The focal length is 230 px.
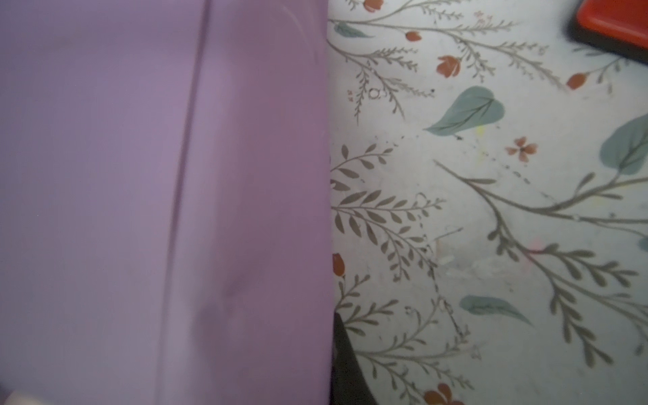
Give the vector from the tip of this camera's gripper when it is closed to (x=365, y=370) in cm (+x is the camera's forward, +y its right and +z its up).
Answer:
(-0.1, 1.9, -1.6)

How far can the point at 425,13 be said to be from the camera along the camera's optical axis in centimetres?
12.0

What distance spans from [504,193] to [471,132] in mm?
29

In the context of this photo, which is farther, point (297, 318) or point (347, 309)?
point (347, 309)

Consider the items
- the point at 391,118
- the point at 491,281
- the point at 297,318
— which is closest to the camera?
the point at 297,318

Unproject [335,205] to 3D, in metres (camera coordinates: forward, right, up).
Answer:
(0.109, 0.006, -0.004)

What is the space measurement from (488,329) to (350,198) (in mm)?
73

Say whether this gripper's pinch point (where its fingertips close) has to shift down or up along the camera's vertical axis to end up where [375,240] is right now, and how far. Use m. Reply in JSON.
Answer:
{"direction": "up", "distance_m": 0.032}

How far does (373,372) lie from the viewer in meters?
0.092

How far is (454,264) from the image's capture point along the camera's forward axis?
94mm

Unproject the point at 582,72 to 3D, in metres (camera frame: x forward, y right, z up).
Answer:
(0.100, 0.115, 0.052)

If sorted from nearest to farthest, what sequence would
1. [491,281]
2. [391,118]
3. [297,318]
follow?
[297,318], [491,281], [391,118]

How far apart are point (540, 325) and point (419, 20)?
14.1cm

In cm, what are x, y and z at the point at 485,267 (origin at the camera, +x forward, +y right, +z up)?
(9.2, 6.6, -2.7)

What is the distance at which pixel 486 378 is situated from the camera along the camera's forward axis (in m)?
0.085

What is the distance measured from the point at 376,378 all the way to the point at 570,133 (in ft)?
0.414

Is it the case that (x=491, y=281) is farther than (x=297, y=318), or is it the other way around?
(x=491, y=281)

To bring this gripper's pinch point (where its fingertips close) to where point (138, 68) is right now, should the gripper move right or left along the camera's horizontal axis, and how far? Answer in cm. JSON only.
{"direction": "left", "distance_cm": 4.1}

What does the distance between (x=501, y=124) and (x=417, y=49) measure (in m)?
0.054

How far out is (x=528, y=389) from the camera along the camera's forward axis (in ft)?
0.269

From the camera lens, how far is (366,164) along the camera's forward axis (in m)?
0.110

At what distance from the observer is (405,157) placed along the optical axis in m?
0.107

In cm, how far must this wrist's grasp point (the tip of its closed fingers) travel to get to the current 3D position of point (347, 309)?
1.3

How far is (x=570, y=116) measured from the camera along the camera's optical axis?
9.7 cm

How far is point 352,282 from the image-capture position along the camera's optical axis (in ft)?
0.330
